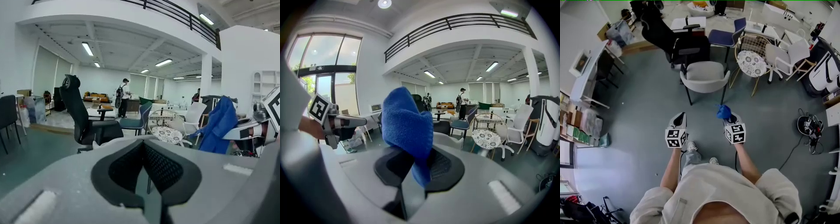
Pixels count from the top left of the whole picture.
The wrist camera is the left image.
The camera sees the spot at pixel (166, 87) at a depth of 5.37 metres.
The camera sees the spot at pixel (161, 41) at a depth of 2.03 metres.
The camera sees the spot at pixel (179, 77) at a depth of 4.92 metres.
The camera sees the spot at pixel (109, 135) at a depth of 1.02 metres.
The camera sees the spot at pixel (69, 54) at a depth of 3.51 metres.
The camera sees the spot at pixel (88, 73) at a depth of 4.76 metres.
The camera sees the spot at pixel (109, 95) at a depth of 5.52 metres.
